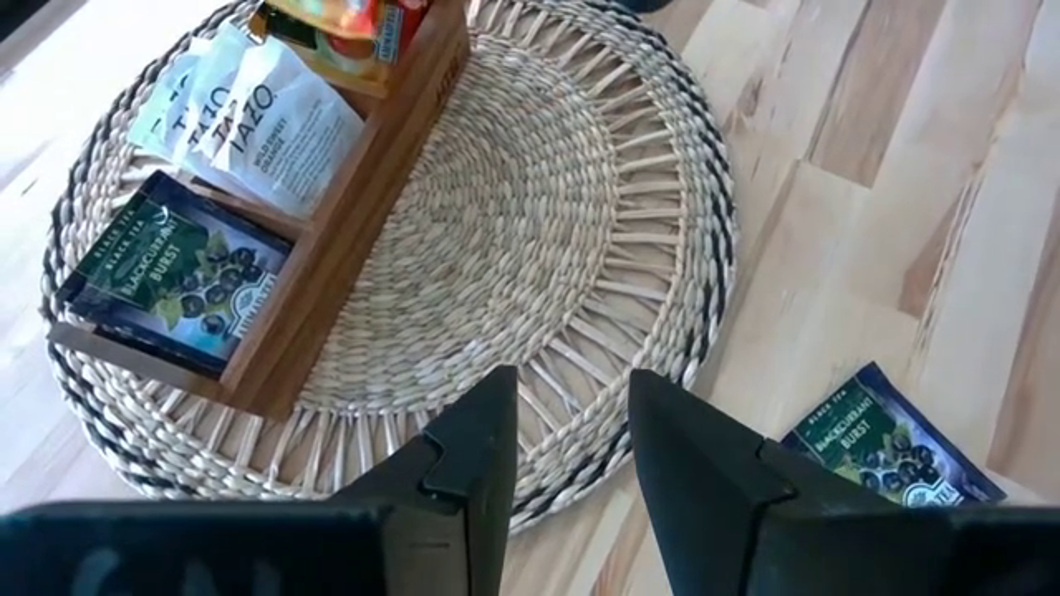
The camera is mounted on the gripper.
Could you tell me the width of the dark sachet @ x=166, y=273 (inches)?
2.7

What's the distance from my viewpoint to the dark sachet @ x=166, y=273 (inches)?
8.8

